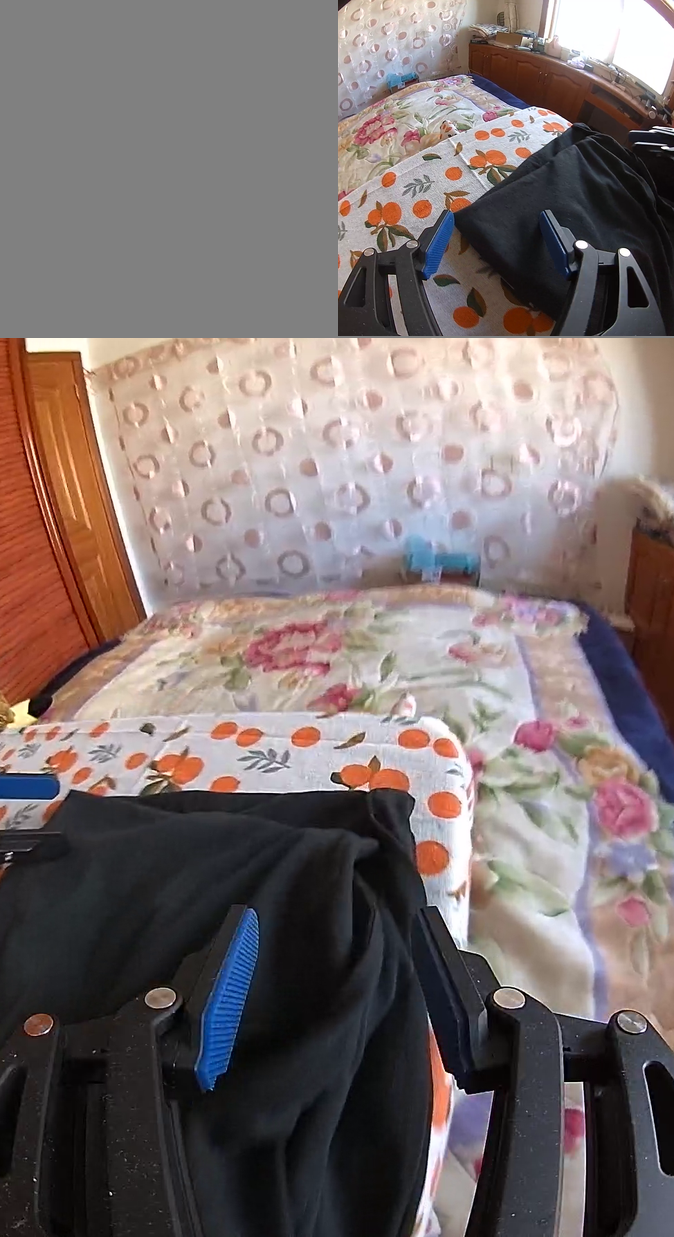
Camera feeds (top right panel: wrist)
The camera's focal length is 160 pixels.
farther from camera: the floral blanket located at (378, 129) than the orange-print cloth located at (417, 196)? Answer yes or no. yes
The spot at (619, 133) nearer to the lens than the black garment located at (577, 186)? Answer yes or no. no
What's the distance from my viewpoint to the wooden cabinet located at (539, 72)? Around 115.6 centimetres.
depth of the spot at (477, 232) 11.6 centimetres from the camera.
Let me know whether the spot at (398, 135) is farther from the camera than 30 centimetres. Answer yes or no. yes
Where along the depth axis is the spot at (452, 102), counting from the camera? Roughly 79.4 centimetres from the viewpoint.
